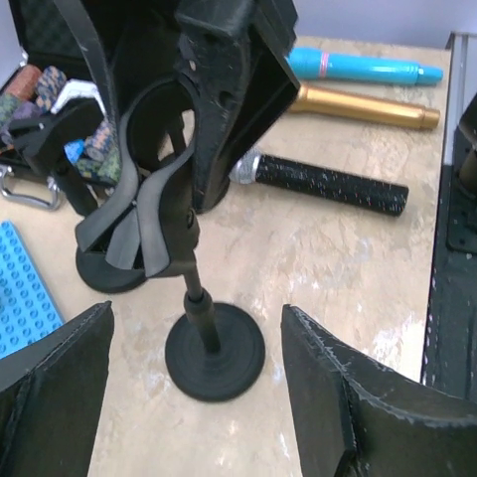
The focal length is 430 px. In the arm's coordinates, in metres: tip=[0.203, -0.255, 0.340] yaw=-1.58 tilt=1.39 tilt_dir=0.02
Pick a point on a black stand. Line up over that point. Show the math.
Black stand: at (214, 342)
Where the gripper would land: (254, 435)
Offset right in the picture ≈ -0.035 m
Offset up in the picture ≈ 0.083 m
Picture right, in the arm's axes = (cos(yaw), sin(yaw)) = (cos(-1.58), sin(-1.58)) = (-0.009, -1.000)
Picture up, in the arm's axes = (-sin(yaw), cos(yaw)) = (1.000, -0.009)
Move = offset right · picture right + offset up · picture up = -0.035 · (-0.009, -1.000) + 0.083 · (1.000, -0.009) = (0.083, 0.034) m
New position = tip + move = (0.203, -0.255) + (0.083, 0.034) = (0.286, -0.221) m
Length of the move = √(0.083² + 0.034²) = 0.090 m
Already lined up (within 0.02 m)? 0.090 ≥ 0.02, so no
